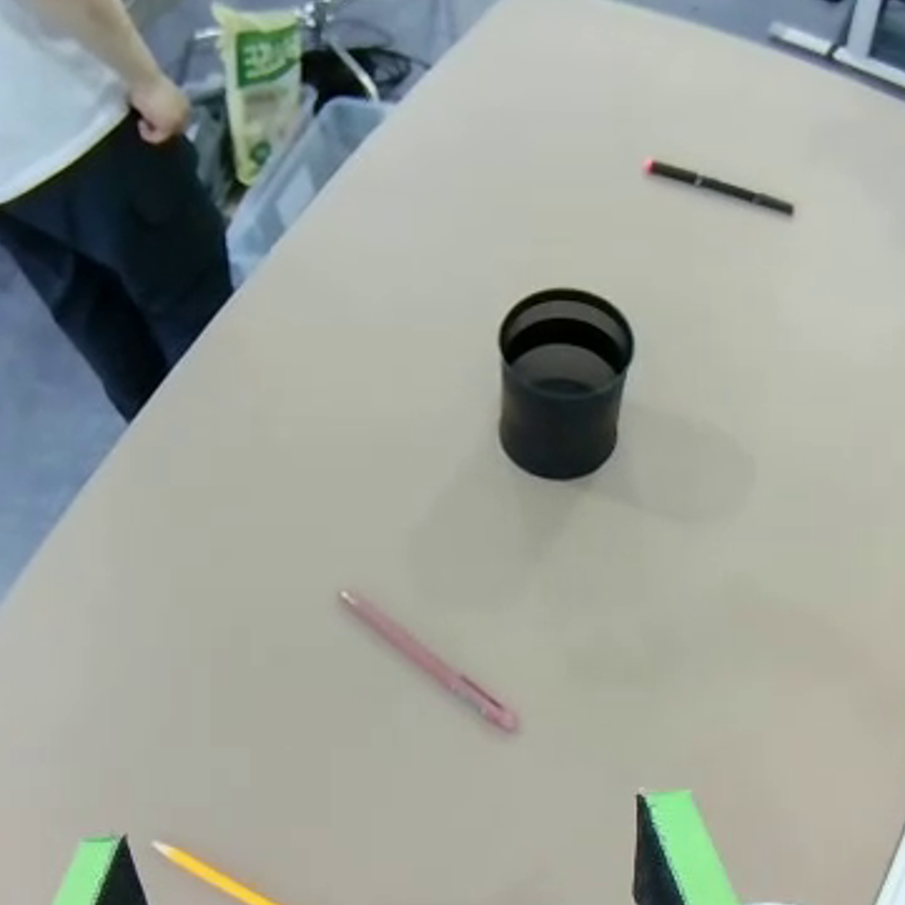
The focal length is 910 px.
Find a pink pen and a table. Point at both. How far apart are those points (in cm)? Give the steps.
Pink pen: at (432, 663), depth ~ 56.1 cm
Table: at (775, 590), depth ~ 55.3 cm
Difference in the image plane ~ 22.9 cm
Depth difference = 56.1 - 55.3 = 0.8 cm
Total distance = sqrt(difference in the image plane**2 + depth difference**2) = sqrt(22.9**2 + 0.8**2) = 22.9 cm
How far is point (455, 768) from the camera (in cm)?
53.7
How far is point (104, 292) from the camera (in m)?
1.358
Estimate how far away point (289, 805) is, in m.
0.541
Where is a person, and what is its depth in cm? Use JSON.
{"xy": [46, 88], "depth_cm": 88.2}
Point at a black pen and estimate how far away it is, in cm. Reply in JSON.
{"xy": [723, 186], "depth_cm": 68.2}
